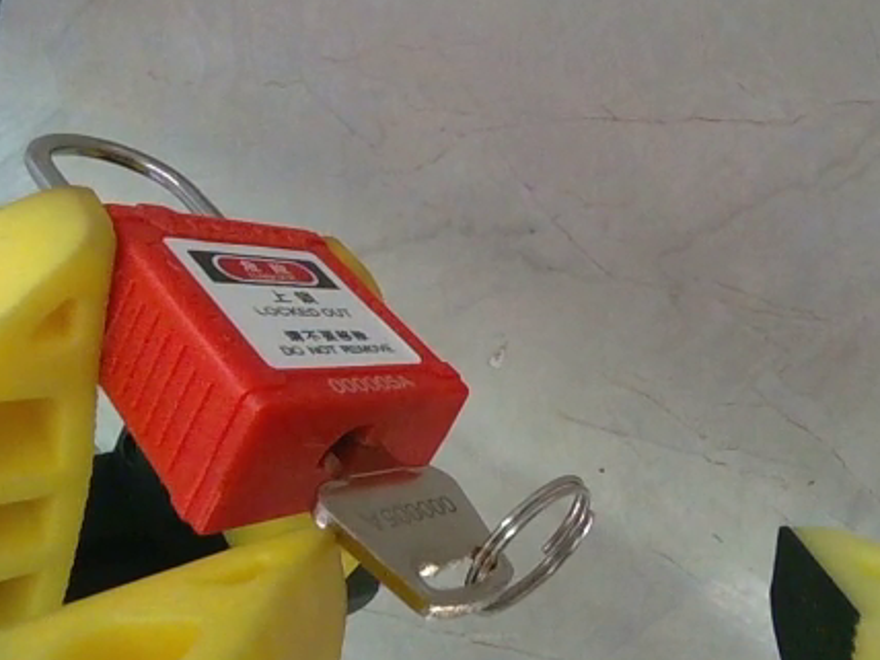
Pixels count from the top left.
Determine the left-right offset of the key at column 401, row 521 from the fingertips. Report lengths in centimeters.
left: 2.0 cm

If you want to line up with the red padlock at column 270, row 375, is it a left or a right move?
left

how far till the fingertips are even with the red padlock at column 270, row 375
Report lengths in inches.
0.4 in

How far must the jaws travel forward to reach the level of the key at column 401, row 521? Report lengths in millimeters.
9 mm

